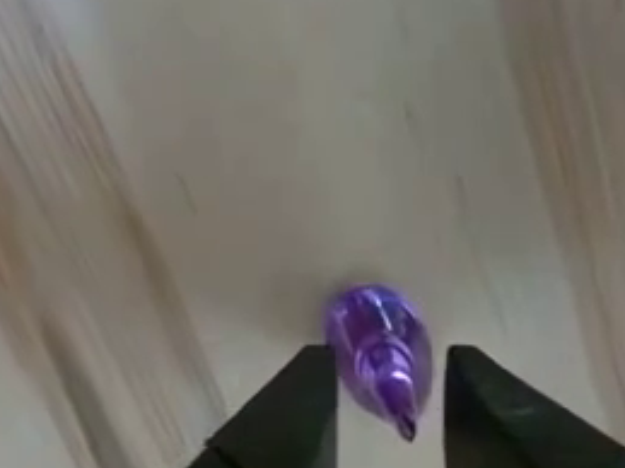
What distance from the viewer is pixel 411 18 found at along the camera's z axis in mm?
102

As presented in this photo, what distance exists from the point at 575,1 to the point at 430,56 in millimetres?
20

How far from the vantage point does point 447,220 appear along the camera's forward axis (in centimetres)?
11.1

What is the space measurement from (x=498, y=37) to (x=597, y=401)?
0.198 ft

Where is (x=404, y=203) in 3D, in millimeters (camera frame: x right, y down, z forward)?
(13, -4, 110)

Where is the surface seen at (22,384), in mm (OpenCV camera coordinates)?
(-42, 22, 115)

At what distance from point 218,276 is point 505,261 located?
0.137ft

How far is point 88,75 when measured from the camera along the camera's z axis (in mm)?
101

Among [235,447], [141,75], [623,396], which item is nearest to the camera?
[235,447]

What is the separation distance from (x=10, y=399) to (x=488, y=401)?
7.1 centimetres

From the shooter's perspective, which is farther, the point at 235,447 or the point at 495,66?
the point at 495,66

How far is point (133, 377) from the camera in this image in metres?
0.116

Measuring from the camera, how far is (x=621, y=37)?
104mm

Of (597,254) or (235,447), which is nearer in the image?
(235,447)

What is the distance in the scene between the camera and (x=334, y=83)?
0.340 feet

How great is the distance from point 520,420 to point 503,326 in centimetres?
3.8

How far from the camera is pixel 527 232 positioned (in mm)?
113

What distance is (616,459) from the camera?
0.072 metres

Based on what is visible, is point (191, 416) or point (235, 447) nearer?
point (235, 447)

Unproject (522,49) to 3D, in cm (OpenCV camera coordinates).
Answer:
(2.8, -2.4, 10.4)

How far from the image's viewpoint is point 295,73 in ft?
0.338

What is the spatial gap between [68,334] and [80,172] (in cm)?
2.4

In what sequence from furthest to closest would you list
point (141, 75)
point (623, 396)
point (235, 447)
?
point (623, 396)
point (141, 75)
point (235, 447)
